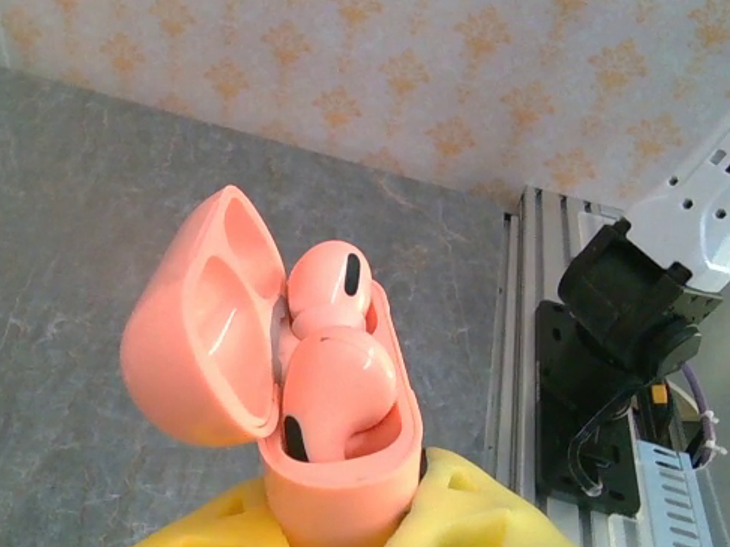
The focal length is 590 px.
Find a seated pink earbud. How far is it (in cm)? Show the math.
Location: (341, 390)
Edge pixels: (282, 394), (396, 394)
Span in the image = 396 − 282 = 114 px
Actual span ≈ 1.5 cm
Distance from the camera = focal length × actual span ÷ span in the image = 590 × 1.5 ÷ 114 = 7.8 cm
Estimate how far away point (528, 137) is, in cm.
67.5
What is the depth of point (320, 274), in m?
0.10
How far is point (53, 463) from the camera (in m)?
0.36
